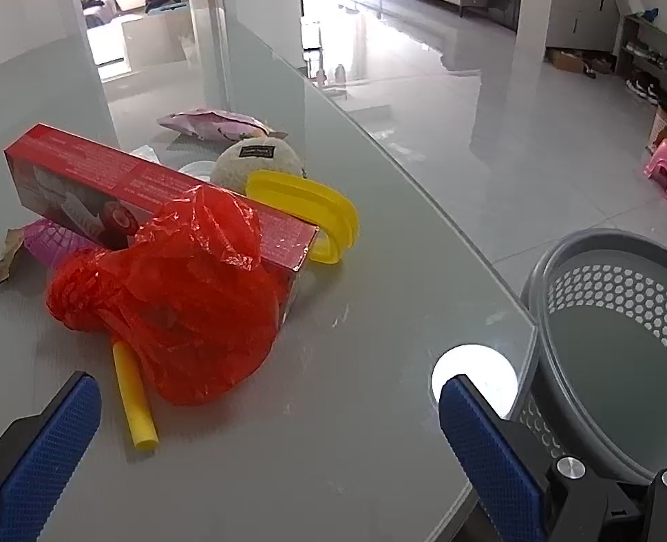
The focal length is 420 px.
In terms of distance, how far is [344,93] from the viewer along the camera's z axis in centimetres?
224.4

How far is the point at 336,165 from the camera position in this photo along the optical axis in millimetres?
358

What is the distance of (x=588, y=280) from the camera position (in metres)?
0.37

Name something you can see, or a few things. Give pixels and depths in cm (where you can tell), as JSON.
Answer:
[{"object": "beige round pouch", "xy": [261, 159]}, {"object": "pink wrapper", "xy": [205, 120], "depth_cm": 37.7}, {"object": "yellow tube", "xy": [134, 409], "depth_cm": 18.7}, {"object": "crumpled red plastic bag", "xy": [177, 307], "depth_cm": 17.6}, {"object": "long red box", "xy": [147, 197], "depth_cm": 20.8}]

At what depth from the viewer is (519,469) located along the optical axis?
0.07 metres

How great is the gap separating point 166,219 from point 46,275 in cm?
17.4

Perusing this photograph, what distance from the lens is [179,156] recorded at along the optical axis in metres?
0.37

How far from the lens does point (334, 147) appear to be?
1.247ft

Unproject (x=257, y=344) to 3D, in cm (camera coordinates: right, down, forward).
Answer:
(-3.4, 3.4, 19.0)

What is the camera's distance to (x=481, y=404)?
0.316 ft

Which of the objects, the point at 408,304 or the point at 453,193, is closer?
the point at 408,304

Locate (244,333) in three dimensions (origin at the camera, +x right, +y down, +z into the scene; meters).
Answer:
(-0.039, 0.028, 0.184)

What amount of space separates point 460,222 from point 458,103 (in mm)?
1074

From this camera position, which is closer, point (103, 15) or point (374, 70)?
point (374, 70)

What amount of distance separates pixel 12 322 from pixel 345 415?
23.2 centimetres

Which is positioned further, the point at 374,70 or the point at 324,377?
the point at 374,70

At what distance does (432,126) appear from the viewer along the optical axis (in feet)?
6.47

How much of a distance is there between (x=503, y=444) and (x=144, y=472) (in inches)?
6.76
